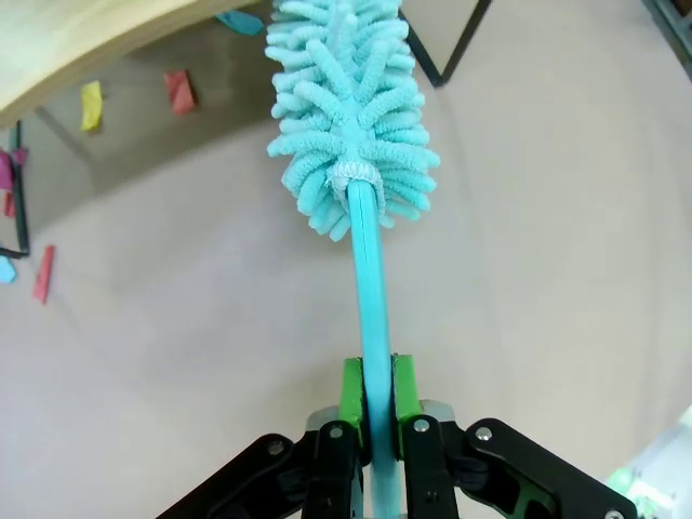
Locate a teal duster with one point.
(x=351, y=108)
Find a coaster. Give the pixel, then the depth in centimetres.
Not in frame.
